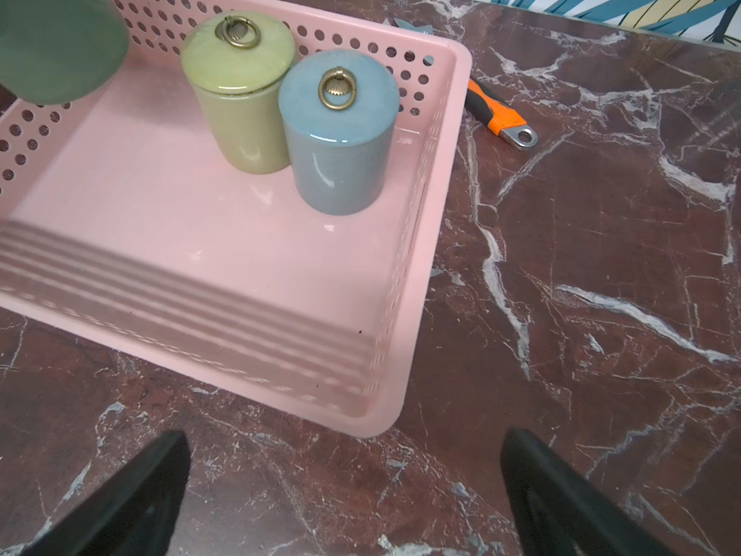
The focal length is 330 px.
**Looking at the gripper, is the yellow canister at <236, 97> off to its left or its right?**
left

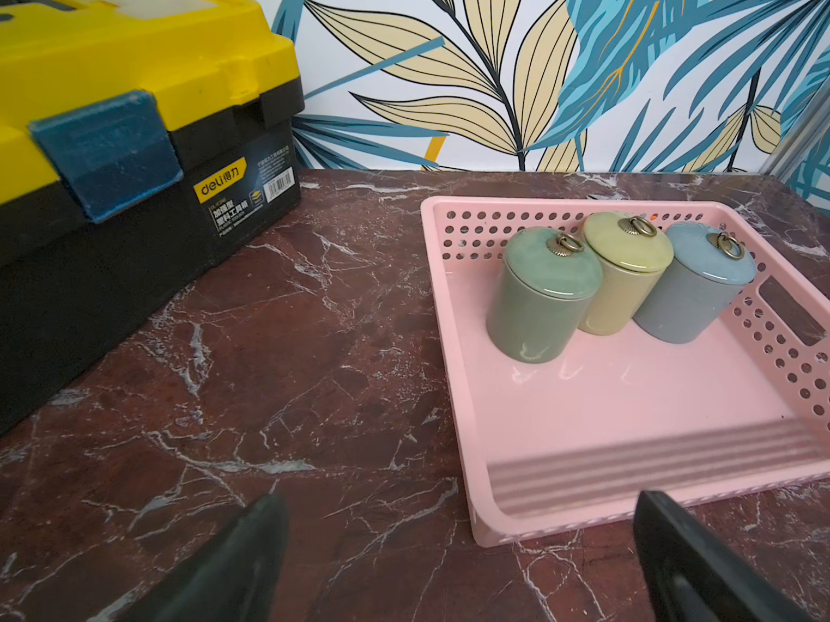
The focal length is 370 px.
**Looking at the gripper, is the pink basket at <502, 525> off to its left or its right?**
right

